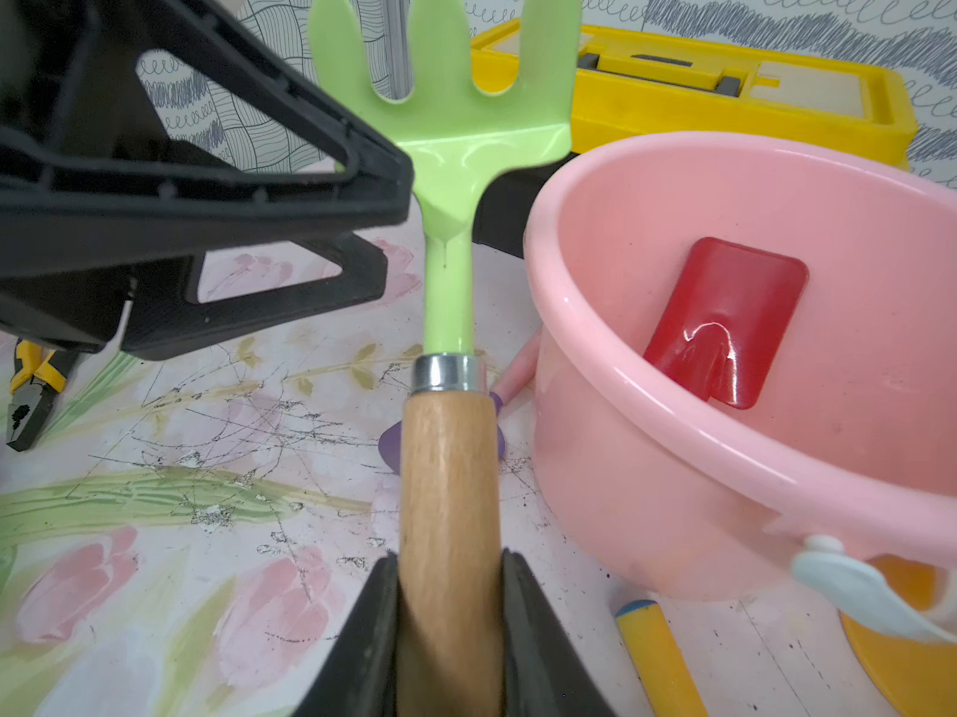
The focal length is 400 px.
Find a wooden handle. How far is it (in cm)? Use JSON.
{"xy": [448, 650], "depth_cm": 6.5}
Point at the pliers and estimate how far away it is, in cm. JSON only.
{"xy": [38, 374], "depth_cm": 33.6}
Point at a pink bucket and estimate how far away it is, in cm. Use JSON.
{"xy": [624, 446], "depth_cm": 15.6}
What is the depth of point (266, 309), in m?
0.124
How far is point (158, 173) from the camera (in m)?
0.069
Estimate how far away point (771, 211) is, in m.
0.237
